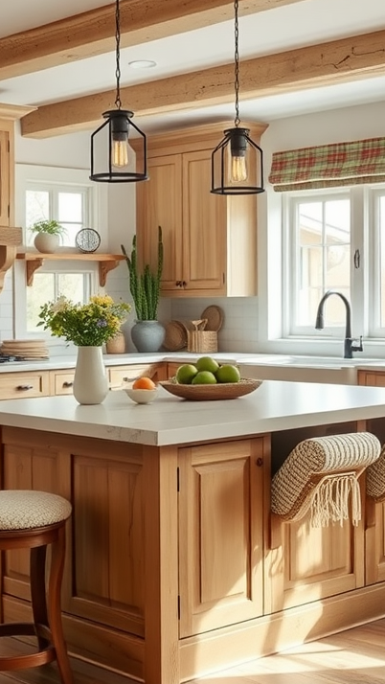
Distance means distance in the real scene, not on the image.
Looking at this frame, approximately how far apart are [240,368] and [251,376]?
0.10 metres

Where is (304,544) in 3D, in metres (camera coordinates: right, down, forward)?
(0.43, 0.78, 4.10)

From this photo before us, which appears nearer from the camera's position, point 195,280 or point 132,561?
point 132,561

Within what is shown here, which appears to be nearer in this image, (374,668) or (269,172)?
(374,668)

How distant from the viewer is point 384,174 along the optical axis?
6.87 meters

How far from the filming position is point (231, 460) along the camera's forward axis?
12.5 feet

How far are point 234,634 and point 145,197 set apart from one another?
4803mm

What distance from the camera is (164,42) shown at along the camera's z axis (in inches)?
218

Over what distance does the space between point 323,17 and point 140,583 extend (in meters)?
2.87

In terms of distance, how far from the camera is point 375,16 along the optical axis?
5.08 m

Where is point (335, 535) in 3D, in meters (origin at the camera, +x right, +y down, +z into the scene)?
(0.57, 0.77, 4.24)

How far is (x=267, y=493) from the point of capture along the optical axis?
3931 millimetres

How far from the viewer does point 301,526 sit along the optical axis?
4080mm

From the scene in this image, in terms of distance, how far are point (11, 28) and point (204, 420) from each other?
264 centimetres

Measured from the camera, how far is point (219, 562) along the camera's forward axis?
12.3 feet

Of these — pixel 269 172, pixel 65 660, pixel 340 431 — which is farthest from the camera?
pixel 269 172

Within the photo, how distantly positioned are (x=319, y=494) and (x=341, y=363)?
2904 mm

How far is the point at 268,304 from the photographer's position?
7.73 metres

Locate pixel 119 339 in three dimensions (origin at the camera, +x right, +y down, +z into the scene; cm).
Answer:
(-54, -2, 789)

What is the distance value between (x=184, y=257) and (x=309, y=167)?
1154mm

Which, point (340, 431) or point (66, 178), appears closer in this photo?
point (340, 431)

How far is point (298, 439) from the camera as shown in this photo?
4.27 metres

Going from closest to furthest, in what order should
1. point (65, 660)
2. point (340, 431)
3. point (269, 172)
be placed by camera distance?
point (65, 660) < point (340, 431) < point (269, 172)
